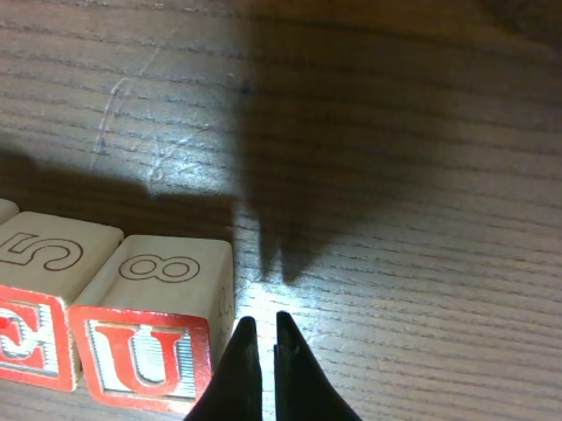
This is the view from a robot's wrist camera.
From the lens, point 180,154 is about 3.6 inches away.
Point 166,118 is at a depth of 3.5 inches.
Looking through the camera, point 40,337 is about 3.1 inches away.
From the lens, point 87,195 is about 3.8 inches away.
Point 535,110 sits 3.3 inches from the camera.
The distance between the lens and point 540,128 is 3.4 inches.
